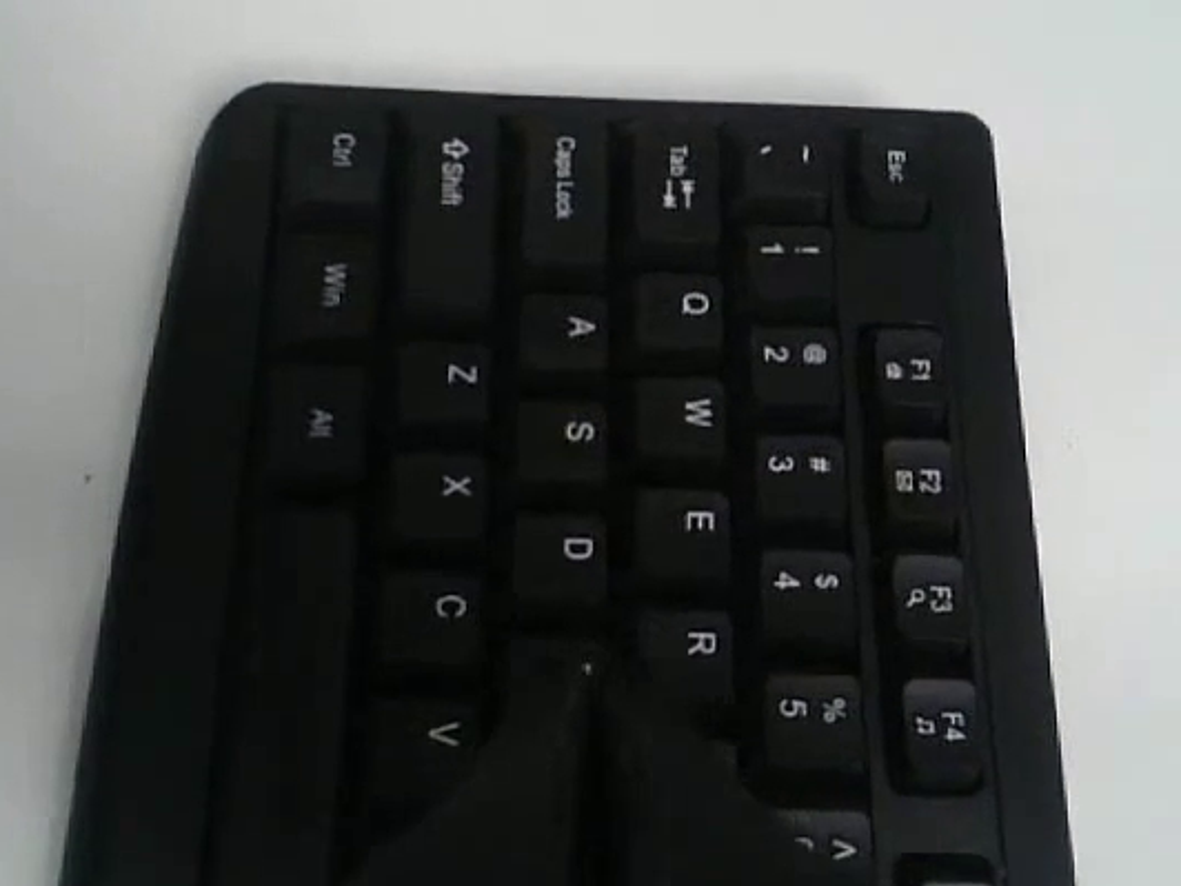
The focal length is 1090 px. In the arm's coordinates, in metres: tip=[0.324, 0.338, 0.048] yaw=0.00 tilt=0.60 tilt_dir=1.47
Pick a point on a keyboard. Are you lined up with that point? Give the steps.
Keyboard: at (520, 378)
Going straight down, the gripper lands at: (566, 787)
Error right in the image ≈ -0.008 m
Error up in the image ≈ 0.063 m
Image right, in the arm's axes = (cos(yaw), sin(yaw)) = (cos(0.00), sin(0.00)) = (1.000, 0.000)
Image up, in the arm's axes = (-sin(yaw), cos(yaw)) = (0.000, 1.000)
Move = error right * image right + error up * image up = -0.008 * (1.000, 0.000) + 0.063 * (0.000, 1.000) = (-0.008, 0.063) m
Target = tip + move = (0.324, 0.338) + (-0.008, 0.063) = (0.316, 0.401) m
Length of the move = sqrt((-0.008)^2 + 0.063^2) = 0.064 m
Lined up (within 0.02 m)? 0.064 >= 0.02, so no
